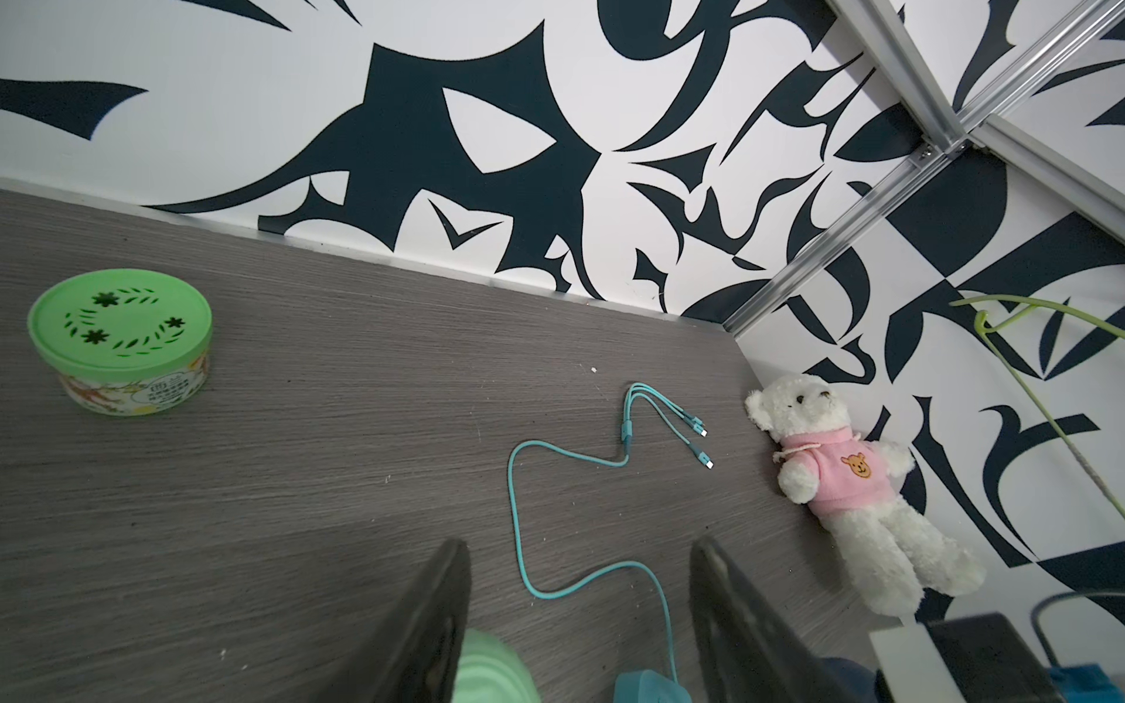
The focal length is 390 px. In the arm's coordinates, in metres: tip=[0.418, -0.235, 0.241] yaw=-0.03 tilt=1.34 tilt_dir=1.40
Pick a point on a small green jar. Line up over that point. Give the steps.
Small green jar: pixel (119, 326)
Spot straight below the gripper: (370, 697)
Gap right in the picture ~ -0.191 m
Gap up in the picture ~ 0.123 m
Picture right, in the arm's axes = (cos(yaw), sin(yaw)) = (cos(-0.03), sin(-0.03)) = (1.000, -0.030)
Picture up, in the arm's axes = (-sin(yaw), cos(yaw)) = (0.030, 1.000)
Move = gap right * picture right + gap up * picture up = -0.191 * (1.000, -0.030) + 0.123 * (0.030, 1.000) = (-0.187, 0.129) m
Target = tip + move = (0.418, -0.235) + (-0.187, 0.129) = (0.231, -0.106) m
Length of the move = sqrt((-0.187)**2 + 0.129**2) = 0.227 m
Lined up already (within 0.02 m)? 0.227 >= 0.02, so no
